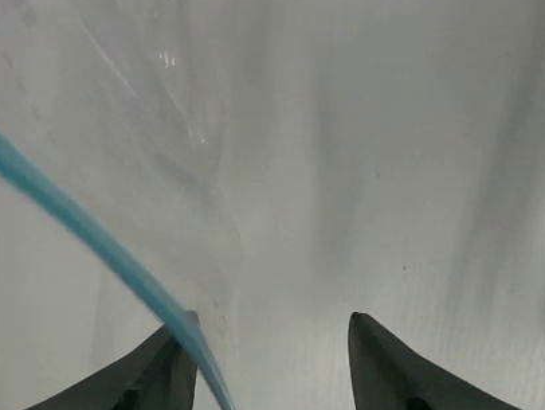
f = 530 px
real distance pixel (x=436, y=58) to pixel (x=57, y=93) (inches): 9.8
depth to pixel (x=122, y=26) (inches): 13.0
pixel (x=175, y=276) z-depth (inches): 13.0
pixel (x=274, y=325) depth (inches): 11.9
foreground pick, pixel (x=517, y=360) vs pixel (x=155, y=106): pixel (x=517, y=360)
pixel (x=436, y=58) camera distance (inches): 9.9
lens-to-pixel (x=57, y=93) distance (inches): 14.3
